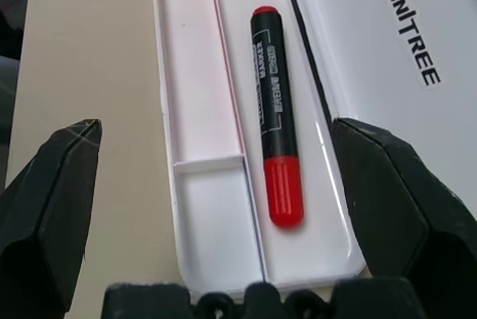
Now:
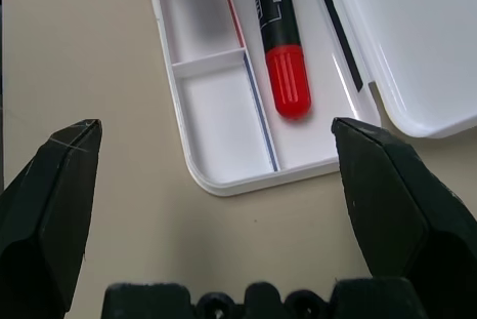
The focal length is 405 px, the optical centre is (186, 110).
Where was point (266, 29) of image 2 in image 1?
[266, 137]
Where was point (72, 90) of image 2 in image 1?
hidden
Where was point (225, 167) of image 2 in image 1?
[216, 271]
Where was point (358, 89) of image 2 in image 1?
hidden
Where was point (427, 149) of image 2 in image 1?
hidden
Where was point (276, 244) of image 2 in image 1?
out of view
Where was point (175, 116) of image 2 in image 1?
[171, 212]
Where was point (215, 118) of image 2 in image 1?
[210, 219]
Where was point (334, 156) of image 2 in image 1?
[322, 272]
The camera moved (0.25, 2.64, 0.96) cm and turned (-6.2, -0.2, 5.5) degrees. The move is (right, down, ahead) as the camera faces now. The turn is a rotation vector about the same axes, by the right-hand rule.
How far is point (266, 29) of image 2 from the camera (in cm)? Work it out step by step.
Match in image 1: (266, 137)
Lens distortion: small
Corrected for the turn = (266, 137) rotated by (6.2, 0.2, -5.5) degrees = (268, 85)
Disparity in y = 85 - 29 = 56 px
Pixels from centre = 85 - 110 = -25 px
Depth = (focal length * move down - pixels from centre * move ahead) / disparity = (405 * 2.64 - (-25) * 0.96) / 56 = (1069.2 - (-24)) / 56 = 1093.2 / 56 = 19.5 cm
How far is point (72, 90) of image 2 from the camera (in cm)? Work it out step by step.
Match in image 1: hidden, so can't triangulate
Depth ~ 21.0 cm
